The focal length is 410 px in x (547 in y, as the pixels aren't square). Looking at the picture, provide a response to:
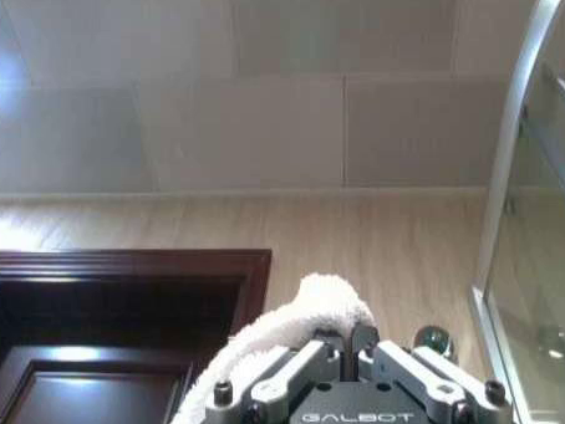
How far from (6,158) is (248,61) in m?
0.827

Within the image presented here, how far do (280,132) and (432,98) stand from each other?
42.0 centimetres

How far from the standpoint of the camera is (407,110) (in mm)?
1046

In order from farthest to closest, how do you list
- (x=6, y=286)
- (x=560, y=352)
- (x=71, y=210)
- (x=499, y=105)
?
(x=71, y=210) > (x=6, y=286) > (x=499, y=105) > (x=560, y=352)

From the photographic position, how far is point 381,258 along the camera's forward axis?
3.325 ft

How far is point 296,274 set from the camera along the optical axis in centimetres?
102.0

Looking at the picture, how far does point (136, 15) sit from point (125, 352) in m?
0.648

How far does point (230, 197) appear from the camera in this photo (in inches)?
49.25

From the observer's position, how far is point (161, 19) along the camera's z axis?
1.053 meters

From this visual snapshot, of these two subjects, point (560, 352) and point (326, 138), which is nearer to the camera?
point (560, 352)

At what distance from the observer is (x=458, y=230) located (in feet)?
3.408

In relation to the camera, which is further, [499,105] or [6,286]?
[6,286]

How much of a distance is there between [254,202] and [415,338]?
0.579 metres

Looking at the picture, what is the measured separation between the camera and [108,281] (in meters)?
1.079

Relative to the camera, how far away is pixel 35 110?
1232 mm

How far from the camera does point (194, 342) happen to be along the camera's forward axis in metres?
1.064

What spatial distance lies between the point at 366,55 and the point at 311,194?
354 mm

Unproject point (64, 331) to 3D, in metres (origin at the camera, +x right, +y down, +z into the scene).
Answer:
(-0.583, 0.241, 1.141)

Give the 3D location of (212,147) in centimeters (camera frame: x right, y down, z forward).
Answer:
(-20.1, -14.2, 119.3)

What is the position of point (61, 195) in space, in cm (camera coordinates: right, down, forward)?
(-70.5, -4.0, 136.0)

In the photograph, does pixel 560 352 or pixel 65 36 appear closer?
pixel 560 352

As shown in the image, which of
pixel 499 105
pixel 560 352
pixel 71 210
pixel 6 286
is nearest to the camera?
pixel 560 352

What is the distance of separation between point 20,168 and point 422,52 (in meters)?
1.240
